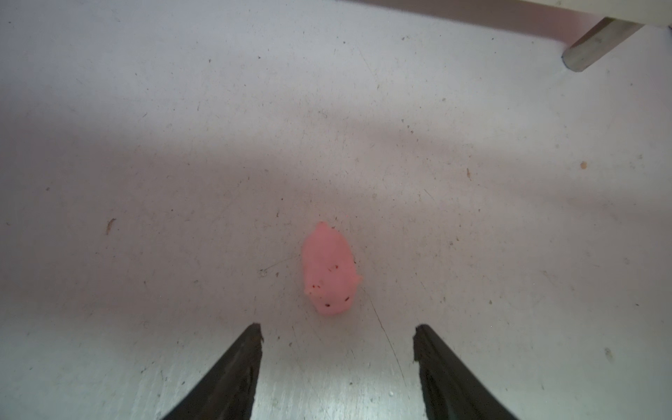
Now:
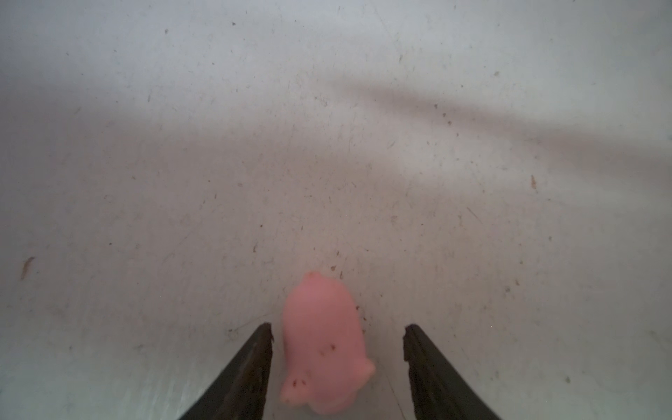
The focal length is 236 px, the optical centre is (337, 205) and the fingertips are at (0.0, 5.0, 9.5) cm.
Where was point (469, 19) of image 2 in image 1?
[425, 61]
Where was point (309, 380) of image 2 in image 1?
[322, 285]
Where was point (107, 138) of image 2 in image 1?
[167, 135]
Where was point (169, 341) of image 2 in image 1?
[217, 277]
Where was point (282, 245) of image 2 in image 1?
[297, 213]
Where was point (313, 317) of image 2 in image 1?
[324, 249]
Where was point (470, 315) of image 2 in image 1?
[426, 260]
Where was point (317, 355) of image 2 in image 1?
[327, 271]
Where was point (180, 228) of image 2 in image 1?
[223, 200]
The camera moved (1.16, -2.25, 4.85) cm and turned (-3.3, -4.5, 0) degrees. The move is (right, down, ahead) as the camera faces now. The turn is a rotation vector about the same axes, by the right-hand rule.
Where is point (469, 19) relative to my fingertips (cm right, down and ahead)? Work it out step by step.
Same point in image 1: (425, 61)
Lens distortion: small, but non-square pixels can throw off triangulation
Depth by eye ≈ 14.3 cm
Right of the camera ≈ 8.0 cm
Down from the camera ≈ -10.6 cm
Offset = (right, down, depth) - fingertips = (8.0, -10.6, 14.3) - (0.0, 5.0, 9.5) = (8.0, -15.6, 4.8) cm
Is that point where the fingertips would close? no
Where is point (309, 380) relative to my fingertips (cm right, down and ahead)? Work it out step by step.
Same point in image 1: (322, 285)
Lens distortion: small
Without the rotation = (322, 285) rotated by (3.3, 4.5, 0) degrees = (341, 270)
Disparity in y = 270 - 380 = -110 px
Pixels from centre = 270 - 205 = 65 px
Depth = (focal length × move down - pixels from centre × move ahead) / disparity = (236 × (-2.25) - 65 × 4.85) / (-110) = (-531 - 315.25) / (-110) = -846.25 / (-110) = 7.7 cm
Right of the camera ≈ -0.9 cm
Down from the camera ≈ 5.4 cm
Offset = (right, down, depth) - fingertips = (-0.9, 5.4, 7.7) - (0.0, 5.0, 9.5) = (-0.9, 0.4, -1.8) cm
Is that point where the fingertips would close? yes
